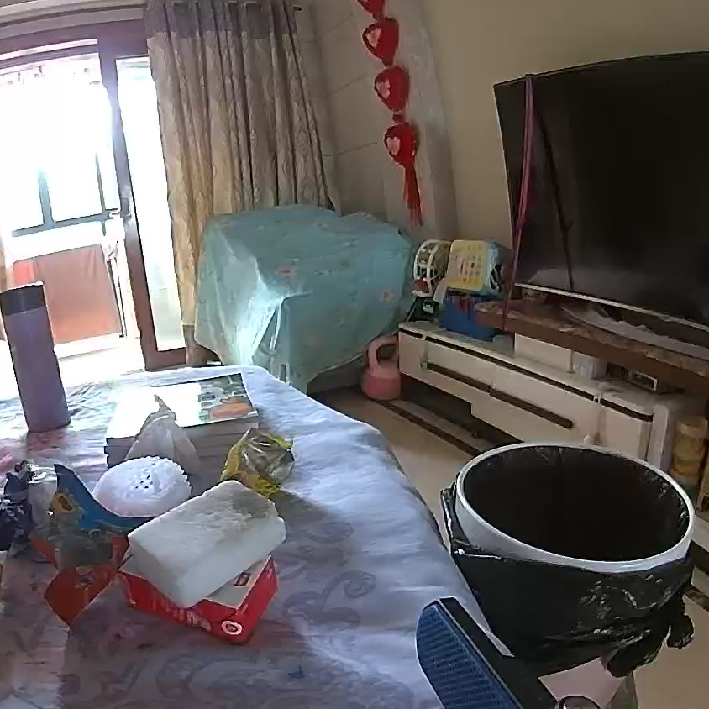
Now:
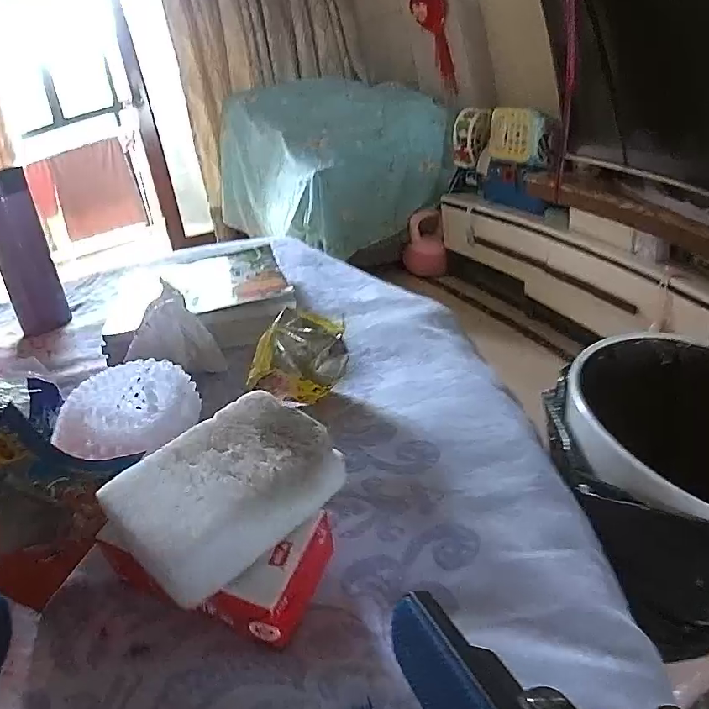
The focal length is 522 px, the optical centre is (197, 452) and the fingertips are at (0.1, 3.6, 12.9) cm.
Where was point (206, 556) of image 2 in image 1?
[198, 573]
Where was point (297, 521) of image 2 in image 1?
[254, 559]
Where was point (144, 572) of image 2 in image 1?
[153, 589]
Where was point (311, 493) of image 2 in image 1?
[263, 541]
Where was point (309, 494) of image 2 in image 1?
[262, 542]
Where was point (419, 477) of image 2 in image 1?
[338, 544]
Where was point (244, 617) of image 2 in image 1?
[219, 618]
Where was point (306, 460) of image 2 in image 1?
[260, 521]
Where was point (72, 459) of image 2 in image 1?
[109, 514]
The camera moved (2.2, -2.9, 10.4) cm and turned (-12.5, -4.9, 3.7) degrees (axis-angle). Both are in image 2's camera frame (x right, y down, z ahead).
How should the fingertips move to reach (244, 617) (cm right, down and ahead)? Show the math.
Match in image 1: (219, 618)
Lens distortion: small
Corrected for the turn = (219, 618) rotated by (12.5, 4.9, -3.7) degrees = (269, 497)
Shift in y = 497 - 617 = -120 px
Pixels from centre = 497 - 452 = 45 px
Depth = (focal length * move down - pixels from centre * move ahead) / shift = (522 * (-2.9) - 45 * 10.4) / (-120) = (-1513.8 - 468) / (-120) = -1981.8 / (-120) = 16.5 cm
Right of the camera: about 1.5 cm
Down from the camera: about 5.5 cm
From the fingertips = (right, down, depth) - fingertips = (1.5, 5.5, 16.5) - (0.1, 3.6, 12.9) = (1.4, 1.9, 3.6) cm
If I closed now, would that point be between the fingertips? no
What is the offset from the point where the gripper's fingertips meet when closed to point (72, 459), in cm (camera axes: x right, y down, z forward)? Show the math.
Match in image 1: (109, 514)
Lens distortion: small
Corrected for the turn = (109, 514) rotated by (12.5, 4.9, -3.7) degrees = (155, 404)
Shift in x = 155 - 72 = 83 px
Pixels from centre = 155 - 197 = -42 px
Depth = (focal length * move right - pixels from centre * move ahead) / shift = (522 * 2.2 - (-42) * 10.4) / 83 = (1148.4 - (-436.8)) / 83 = 1585.2 / 83 = 19.1 cm
Right of the camera = (x - centre x) * depth / focal length = (72 - 197) * 19.1 / 522 = -4.6 cm
Down from the camera = (y - centre y) * depth / focal length = (459 - 452) * 19.1 / 522 = 0.3 cm
From the fingertips = (right, down, depth) - fingertips = (-4.6, 0.3, 19.1) - (0.1, 3.6, 12.9) = (-4.7, -3.3, 6.2) cm
If I closed now, would that point be between the fingertips? no
